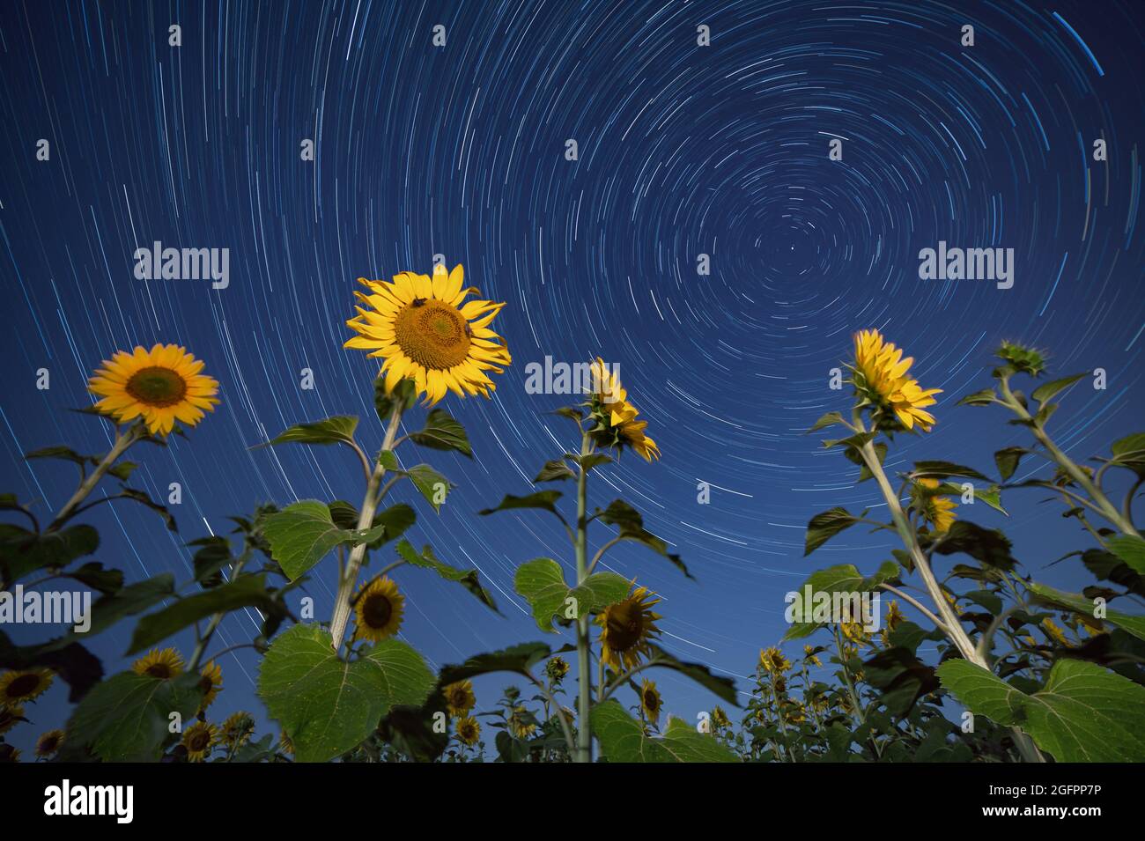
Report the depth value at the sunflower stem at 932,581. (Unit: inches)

Its depth is about 31.7 in.

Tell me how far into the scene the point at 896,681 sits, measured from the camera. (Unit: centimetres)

Its depth is about 85.1 cm.

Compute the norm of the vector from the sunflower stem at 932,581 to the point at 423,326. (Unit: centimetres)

It's about 80.7 cm.

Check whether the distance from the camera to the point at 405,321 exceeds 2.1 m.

No.

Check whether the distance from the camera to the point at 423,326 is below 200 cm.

Yes.

